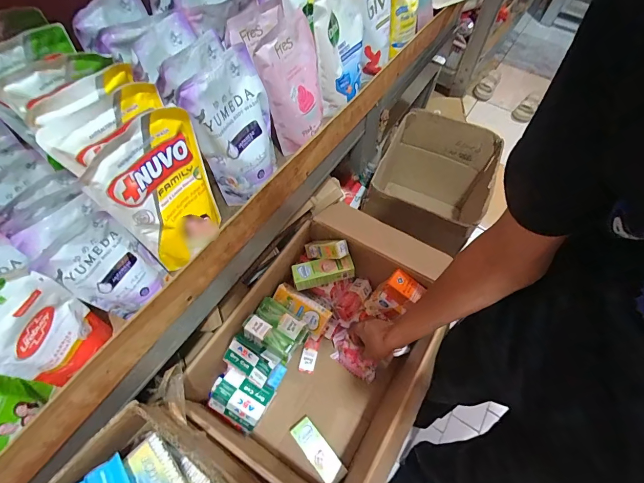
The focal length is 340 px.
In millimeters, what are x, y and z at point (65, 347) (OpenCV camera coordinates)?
(-269, 111, 358)

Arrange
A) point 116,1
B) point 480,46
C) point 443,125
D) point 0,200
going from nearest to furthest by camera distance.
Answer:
point 0,200 → point 116,1 → point 443,125 → point 480,46

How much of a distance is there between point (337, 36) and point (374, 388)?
2.185ft

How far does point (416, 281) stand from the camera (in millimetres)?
626

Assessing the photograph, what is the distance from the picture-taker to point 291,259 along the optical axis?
2.195ft

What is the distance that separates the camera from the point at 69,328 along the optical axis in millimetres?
361

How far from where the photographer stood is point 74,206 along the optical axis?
36.3 centimetres

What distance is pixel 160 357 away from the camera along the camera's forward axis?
495 millimetres

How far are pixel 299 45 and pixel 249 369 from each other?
0.537 meters

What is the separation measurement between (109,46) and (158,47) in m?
0.060

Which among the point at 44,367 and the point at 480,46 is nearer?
the point at 44,367

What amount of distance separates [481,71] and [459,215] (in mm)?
1223

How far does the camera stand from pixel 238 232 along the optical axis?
495mm

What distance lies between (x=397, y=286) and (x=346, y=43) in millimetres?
432

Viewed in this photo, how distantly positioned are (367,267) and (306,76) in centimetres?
38.5

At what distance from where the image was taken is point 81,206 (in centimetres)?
36.7

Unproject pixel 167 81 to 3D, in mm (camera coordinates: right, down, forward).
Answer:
(-189, -196, 418)

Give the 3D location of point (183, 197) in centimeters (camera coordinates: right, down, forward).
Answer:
(-16.9, -5.3, 41.6)

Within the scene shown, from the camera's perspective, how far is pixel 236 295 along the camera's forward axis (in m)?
0.660

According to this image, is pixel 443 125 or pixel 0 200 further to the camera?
pixel 443 125

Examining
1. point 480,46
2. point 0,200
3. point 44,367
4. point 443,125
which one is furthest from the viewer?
point 480,46

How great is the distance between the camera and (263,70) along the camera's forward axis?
0.469 meters

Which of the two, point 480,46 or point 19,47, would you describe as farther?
point 480,46
